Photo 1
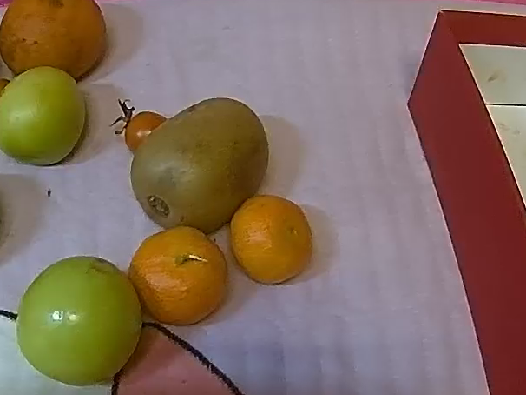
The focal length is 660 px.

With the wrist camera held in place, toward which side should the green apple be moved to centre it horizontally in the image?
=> right
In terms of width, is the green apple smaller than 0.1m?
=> yes
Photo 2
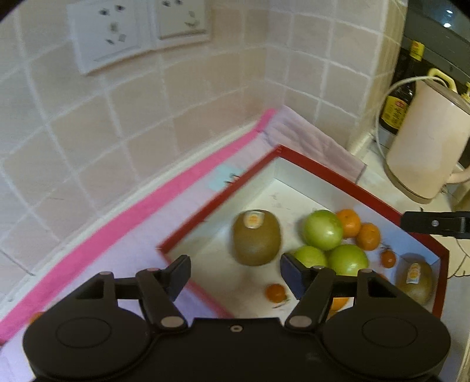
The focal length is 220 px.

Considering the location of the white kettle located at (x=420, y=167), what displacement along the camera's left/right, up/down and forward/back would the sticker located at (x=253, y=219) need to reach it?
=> right: 0.348m, up: 0.090m, forward: 0.081m
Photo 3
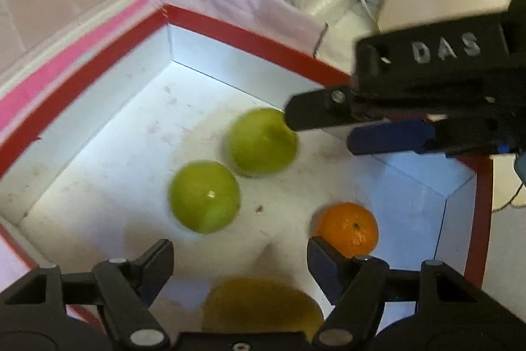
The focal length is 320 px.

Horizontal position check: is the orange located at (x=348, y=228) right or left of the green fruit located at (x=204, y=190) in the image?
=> right
